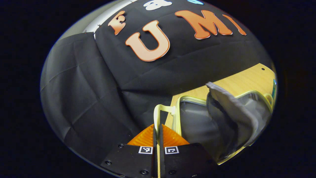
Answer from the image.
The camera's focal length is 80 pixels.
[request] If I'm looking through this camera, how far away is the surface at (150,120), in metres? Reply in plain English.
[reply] Estimated at 0.772 m.
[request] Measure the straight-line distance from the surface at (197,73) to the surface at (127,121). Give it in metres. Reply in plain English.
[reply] ~0.775 m
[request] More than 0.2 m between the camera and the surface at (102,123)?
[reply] Yes
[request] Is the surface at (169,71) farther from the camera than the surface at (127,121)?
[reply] No
